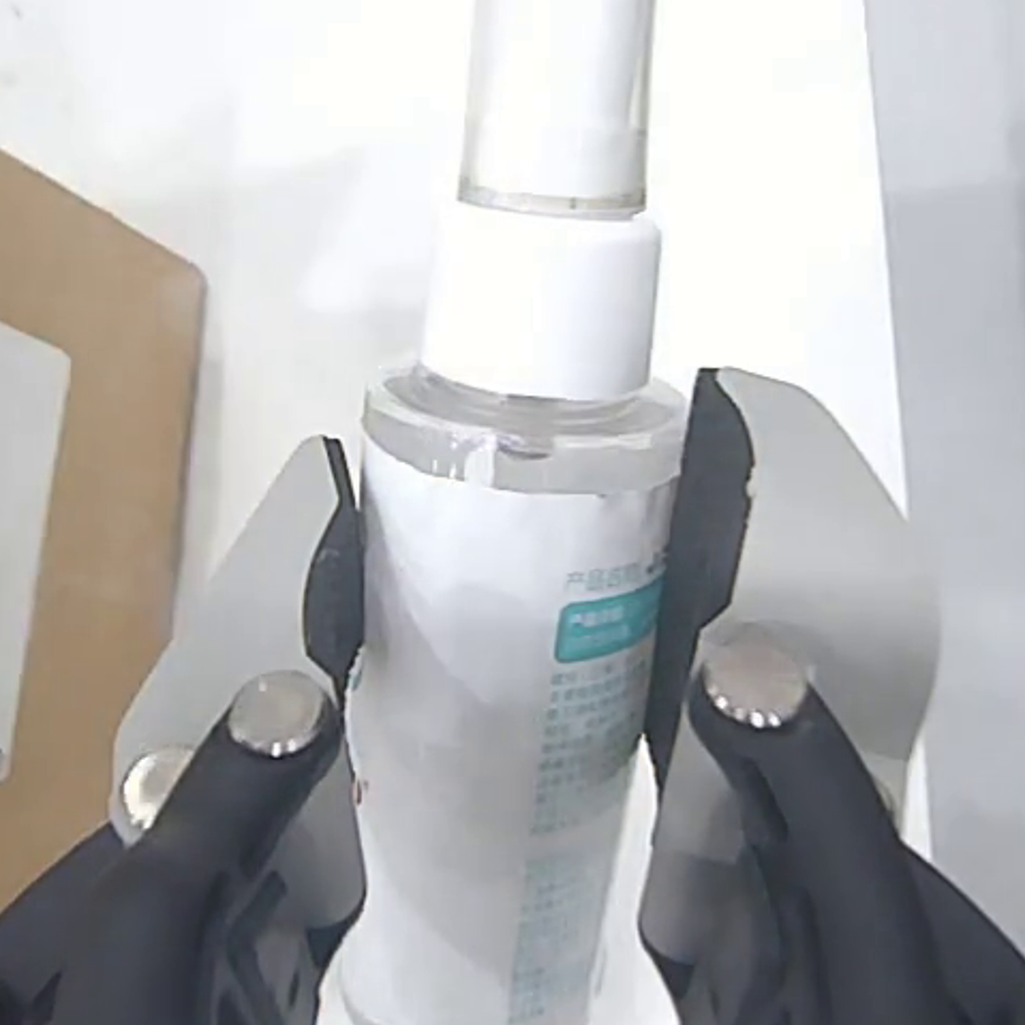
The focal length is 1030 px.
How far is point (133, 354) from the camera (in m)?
0.355
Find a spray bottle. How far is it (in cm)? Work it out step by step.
Pixel: (525, 452)
Edges: (363, 481), (666, 524)
Size in the image = sqrt((666 - 363)**2 + (524 - 481)**2) = 306 px
True size ~ 3.4 cm
Depth = focal length * true size / size in the image = 1030 * 3.4 / 306 = 11.4 cm
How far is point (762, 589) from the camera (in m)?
0.098
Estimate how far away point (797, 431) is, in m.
0.110
